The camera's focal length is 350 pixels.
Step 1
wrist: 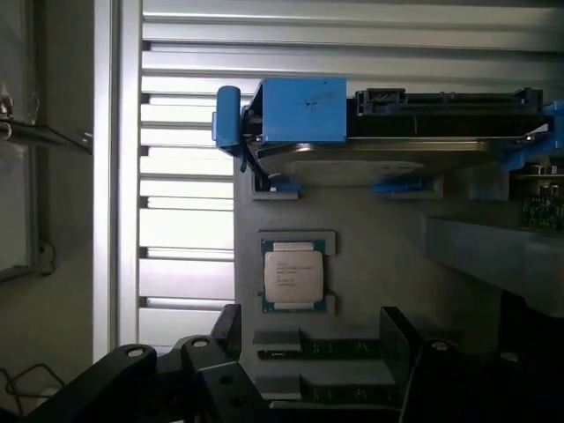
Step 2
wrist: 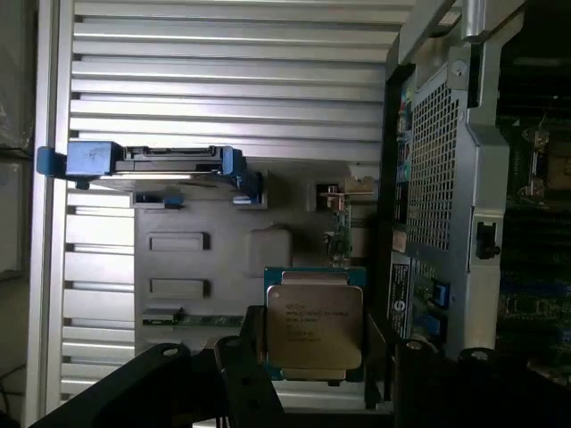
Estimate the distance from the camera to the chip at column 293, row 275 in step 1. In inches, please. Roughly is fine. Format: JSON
{"estimate_in": 10}
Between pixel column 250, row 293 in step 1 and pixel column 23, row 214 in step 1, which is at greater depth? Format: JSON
{"estimate": "pixel column 23, row 214 in step 1"}
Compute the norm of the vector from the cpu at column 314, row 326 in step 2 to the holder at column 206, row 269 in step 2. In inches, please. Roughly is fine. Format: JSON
{"estimate_in": 9}
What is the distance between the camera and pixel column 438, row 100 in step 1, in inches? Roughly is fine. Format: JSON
{"estimate_in": 4}
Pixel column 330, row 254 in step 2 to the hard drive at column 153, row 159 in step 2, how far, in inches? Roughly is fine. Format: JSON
{"estimate_in": 6}
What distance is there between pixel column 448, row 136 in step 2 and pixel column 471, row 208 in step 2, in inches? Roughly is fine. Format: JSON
{"estimate_in": 2}
